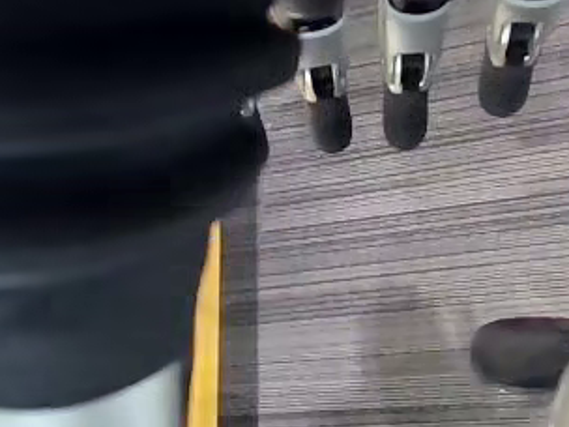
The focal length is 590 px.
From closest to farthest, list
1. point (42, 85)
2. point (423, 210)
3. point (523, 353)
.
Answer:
point (42, 85) < point (523, 353) < point (423, 210)

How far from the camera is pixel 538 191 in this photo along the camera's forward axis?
55.2 centimetres

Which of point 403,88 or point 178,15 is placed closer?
point 178,15

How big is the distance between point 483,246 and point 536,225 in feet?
0.169

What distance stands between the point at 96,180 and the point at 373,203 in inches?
22.18

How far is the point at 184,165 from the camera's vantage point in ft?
0.204

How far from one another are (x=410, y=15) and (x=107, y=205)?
10.6 centimetres

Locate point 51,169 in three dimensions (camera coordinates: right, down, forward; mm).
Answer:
(-20, -4, 53)

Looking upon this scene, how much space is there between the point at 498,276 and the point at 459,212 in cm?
7.3

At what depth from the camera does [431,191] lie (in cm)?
58.9

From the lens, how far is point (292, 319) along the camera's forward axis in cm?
60.7

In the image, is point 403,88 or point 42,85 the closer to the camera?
point 42,85

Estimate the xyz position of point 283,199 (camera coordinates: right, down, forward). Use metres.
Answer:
(-0.001, -0.015, 0.647)

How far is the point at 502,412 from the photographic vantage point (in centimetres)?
51.3

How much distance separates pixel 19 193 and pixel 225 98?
0.87 inches

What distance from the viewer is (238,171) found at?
6.8 cm

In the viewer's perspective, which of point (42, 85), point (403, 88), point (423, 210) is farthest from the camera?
point (423, 210)

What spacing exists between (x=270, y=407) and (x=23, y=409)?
55.6 centimetres

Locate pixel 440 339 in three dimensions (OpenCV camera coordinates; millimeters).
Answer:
(148, 120, 548)

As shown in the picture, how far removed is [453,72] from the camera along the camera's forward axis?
2.019 ft

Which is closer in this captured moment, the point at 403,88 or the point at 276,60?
the point at 276,60

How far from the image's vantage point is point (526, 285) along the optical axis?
0.533 m

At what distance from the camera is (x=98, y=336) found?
0.060 meters
